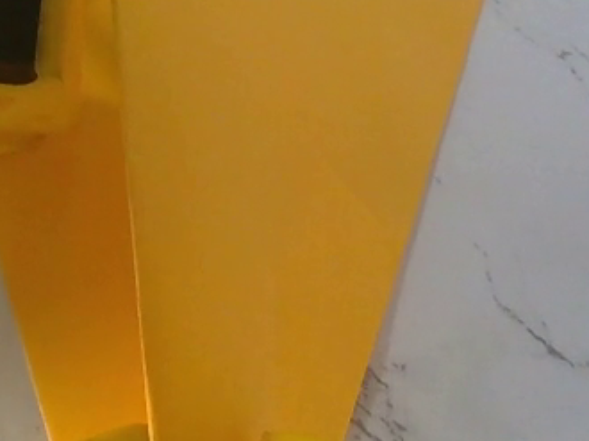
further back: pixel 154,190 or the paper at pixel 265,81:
the paper at pixel 265,81
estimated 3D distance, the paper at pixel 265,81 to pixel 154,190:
3.7 centimetres
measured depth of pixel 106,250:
12.5 centimetres
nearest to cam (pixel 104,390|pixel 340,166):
pixel 104,390
